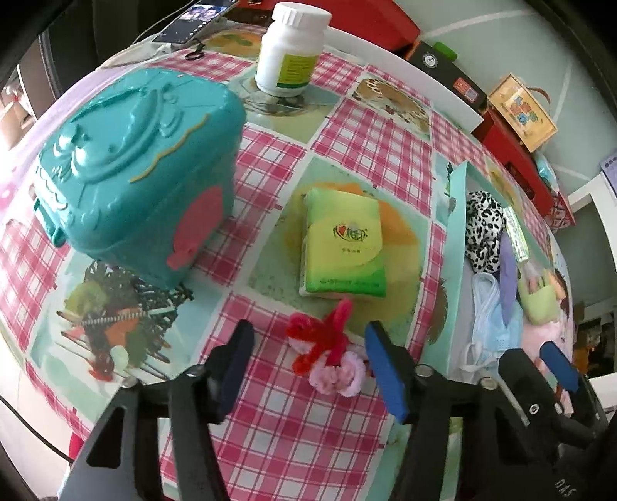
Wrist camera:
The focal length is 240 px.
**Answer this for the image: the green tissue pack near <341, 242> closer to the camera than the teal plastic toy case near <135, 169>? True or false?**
False.

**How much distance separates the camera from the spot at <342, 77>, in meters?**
Roughly 0.241 meters.

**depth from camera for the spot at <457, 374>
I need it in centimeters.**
Roughly 14.5 centimeters.

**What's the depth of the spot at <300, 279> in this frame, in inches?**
Roughly 5.2 inches.

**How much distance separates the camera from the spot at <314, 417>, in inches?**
Roughly 4.5 inches.

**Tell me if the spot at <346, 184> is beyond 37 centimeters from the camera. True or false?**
False.

